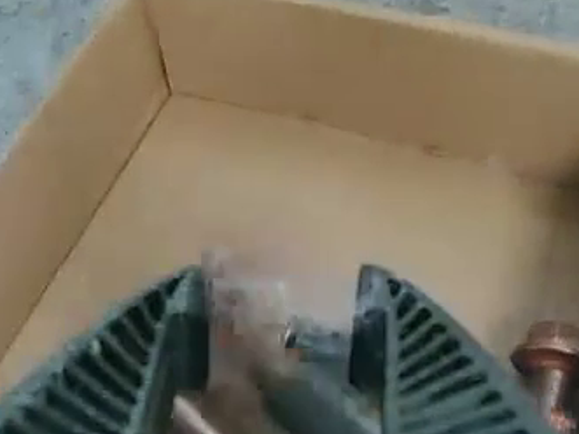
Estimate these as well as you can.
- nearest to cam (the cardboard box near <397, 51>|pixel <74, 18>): the cardboard box near <397, 51>
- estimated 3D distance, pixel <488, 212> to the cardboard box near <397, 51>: 0.056 m
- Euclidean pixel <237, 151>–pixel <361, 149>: 0.040 m
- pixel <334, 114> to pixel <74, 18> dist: 0.121 m
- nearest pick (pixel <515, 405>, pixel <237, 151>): pixel <515, 405>
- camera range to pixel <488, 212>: 0.233 m
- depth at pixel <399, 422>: 0.093 m
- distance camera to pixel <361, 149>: 0.247 m
